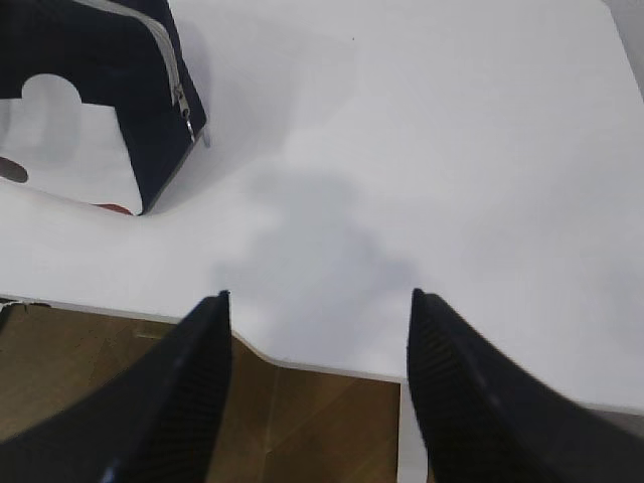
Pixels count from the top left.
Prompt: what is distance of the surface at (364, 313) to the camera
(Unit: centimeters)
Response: 43.1

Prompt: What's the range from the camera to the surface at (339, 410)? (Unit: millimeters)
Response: 1226

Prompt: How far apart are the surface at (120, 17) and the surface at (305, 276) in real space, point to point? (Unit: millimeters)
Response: 249

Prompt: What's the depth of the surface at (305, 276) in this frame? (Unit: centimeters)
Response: 44.6

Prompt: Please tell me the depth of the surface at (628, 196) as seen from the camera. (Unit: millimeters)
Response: 531

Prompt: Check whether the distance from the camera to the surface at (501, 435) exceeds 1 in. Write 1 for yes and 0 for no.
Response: 1

